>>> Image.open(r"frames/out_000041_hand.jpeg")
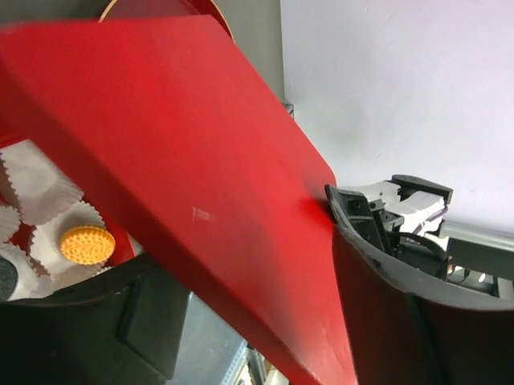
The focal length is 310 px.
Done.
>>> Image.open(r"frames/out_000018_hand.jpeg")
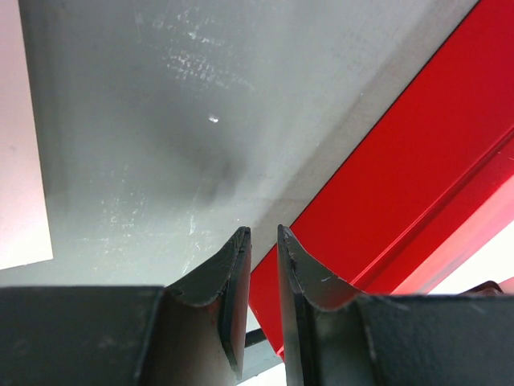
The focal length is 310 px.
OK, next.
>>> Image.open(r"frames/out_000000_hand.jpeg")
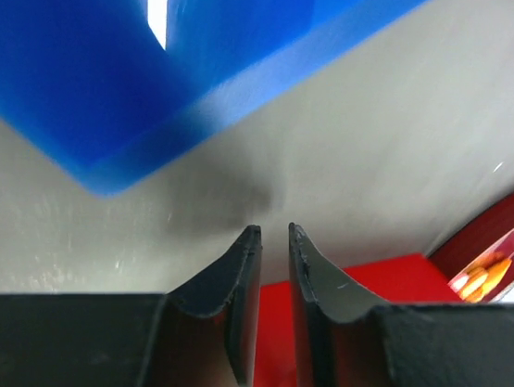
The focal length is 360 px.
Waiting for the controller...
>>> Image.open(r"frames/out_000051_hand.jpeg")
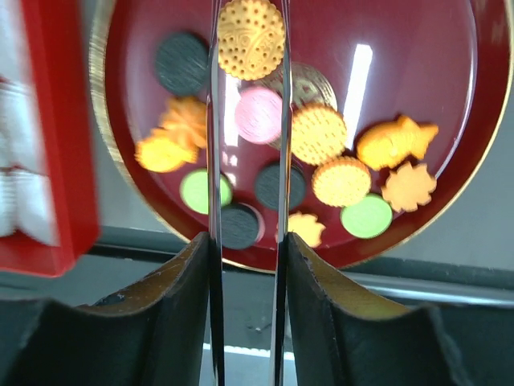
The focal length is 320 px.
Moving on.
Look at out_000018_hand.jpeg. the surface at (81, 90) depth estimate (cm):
9
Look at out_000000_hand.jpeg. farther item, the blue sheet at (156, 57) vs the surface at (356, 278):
surface at (356, 278)
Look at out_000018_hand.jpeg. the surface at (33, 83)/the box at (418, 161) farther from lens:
box at (418, 161)
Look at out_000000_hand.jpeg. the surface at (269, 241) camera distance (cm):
17
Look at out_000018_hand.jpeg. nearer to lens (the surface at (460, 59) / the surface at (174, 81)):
surface at (174, 81)
